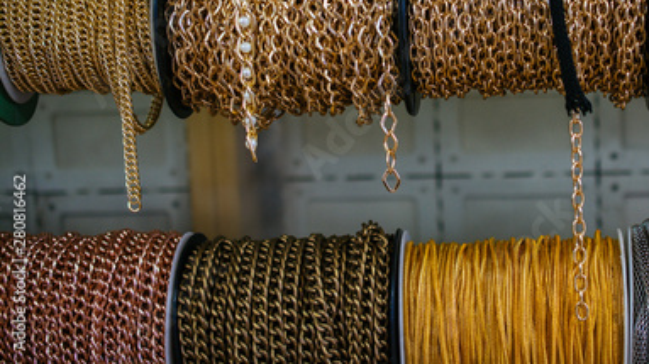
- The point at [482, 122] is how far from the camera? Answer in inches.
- ~24.5 inches
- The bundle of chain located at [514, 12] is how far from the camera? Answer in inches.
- ~20.0 inches
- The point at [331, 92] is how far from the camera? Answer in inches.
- ~20.5 inches
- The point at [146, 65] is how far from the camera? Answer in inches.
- ~20.9 inches
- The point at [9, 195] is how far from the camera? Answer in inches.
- ~25.3 inches
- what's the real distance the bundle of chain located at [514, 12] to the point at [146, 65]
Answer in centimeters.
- ~16.4 centimeters
